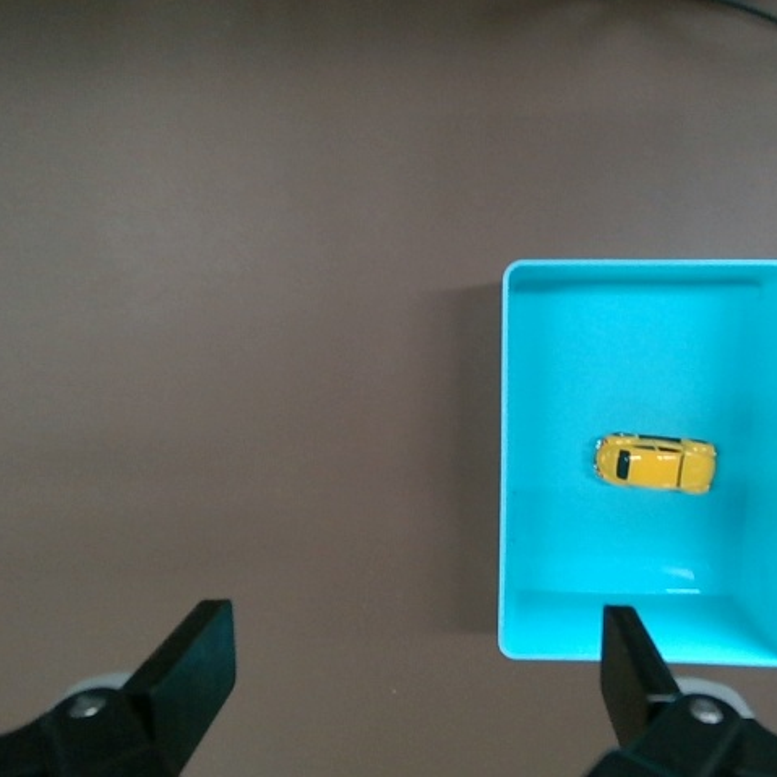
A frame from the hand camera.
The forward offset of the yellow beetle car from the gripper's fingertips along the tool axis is 38.0 cm.
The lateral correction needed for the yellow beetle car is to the right.
